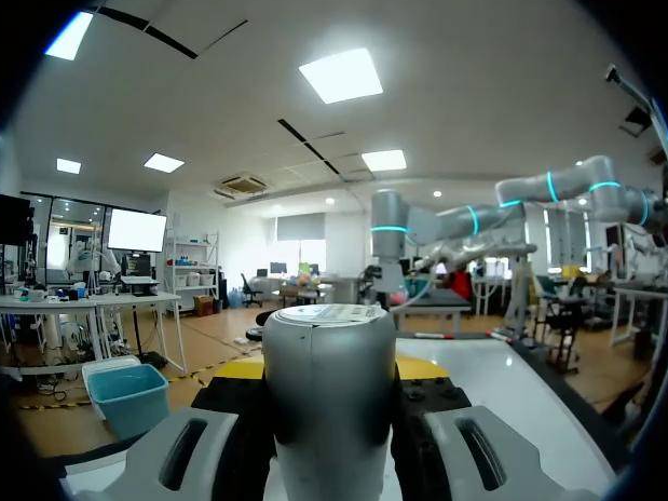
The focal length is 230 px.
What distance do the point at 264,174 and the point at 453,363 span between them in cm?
398.1

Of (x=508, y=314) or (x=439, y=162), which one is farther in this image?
(x=439, y=162)

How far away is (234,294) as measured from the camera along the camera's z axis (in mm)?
4953

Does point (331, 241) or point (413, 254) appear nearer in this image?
point (413, 254)

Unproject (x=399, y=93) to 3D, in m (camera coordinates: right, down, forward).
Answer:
(0.636, -1.548, 1.788)

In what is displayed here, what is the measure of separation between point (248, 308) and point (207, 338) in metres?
2.295

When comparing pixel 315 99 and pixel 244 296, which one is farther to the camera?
pixel 244 296

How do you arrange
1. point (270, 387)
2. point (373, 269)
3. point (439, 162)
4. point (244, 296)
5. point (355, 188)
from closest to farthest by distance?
point (270, 387), point (373, 269), point (439, 162), point (355, 188), point (244, 296)

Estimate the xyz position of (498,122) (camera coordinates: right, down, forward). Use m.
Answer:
(1.898, -1.522, 1.837)

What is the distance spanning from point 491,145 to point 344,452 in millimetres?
3482

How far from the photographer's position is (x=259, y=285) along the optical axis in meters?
5.349

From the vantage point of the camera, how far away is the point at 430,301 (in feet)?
5.331

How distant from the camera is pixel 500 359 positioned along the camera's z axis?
0.434 m

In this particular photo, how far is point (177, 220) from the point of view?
3.973 m

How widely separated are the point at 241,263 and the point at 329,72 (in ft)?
15.694

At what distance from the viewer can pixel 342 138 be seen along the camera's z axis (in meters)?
2.732

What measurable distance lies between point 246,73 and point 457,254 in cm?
231.9

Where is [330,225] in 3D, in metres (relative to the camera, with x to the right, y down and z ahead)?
(-0.075, -0.588, 5.287)

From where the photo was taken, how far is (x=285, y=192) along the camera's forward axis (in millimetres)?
4644

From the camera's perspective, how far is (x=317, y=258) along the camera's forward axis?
5.315m

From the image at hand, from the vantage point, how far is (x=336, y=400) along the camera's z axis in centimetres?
6.4

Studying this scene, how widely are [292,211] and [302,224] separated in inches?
15.79

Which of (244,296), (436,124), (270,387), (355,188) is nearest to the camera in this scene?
(270,387)
